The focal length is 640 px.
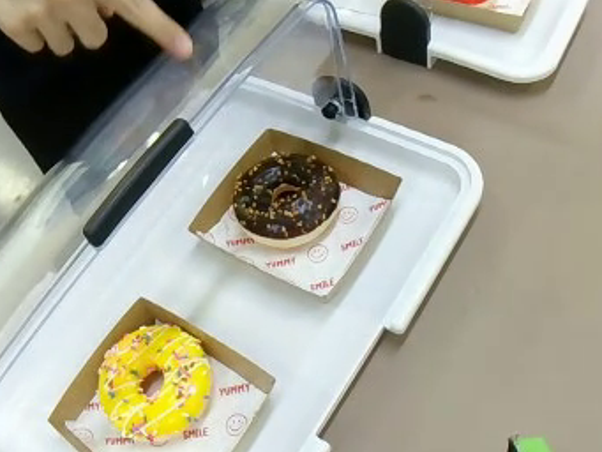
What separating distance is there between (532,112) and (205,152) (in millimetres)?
326

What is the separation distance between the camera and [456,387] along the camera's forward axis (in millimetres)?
466

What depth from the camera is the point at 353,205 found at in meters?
0.563

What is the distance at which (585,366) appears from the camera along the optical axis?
18.01 inches

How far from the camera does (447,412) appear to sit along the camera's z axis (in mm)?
458

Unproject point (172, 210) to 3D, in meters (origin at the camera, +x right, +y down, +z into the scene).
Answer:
(-0.122, -0.015, 0.597)

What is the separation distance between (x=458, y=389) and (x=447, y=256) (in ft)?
0.349

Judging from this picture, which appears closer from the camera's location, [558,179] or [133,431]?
[133,431]

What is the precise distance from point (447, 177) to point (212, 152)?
0.230m

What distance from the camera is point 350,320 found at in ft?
1.658

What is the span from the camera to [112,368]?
1.577ft

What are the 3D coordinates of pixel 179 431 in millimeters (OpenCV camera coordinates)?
(-93, 154, 458)

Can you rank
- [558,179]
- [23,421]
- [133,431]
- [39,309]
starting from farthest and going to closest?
[558,179], [23,421], [133,431], [39,309]

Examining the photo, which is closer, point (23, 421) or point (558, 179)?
point (23, 421)

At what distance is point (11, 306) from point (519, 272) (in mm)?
388

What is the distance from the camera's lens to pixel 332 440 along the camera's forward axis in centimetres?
45.9

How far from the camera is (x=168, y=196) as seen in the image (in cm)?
60.6

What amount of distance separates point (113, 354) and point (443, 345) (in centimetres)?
26.2

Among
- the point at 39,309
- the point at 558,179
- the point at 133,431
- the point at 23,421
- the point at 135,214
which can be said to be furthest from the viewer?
the point at 135,214

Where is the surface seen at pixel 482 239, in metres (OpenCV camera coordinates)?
(0.155, 0.010, 0.531)

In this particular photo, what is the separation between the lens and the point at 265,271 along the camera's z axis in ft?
1.690

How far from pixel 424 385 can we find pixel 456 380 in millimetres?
25
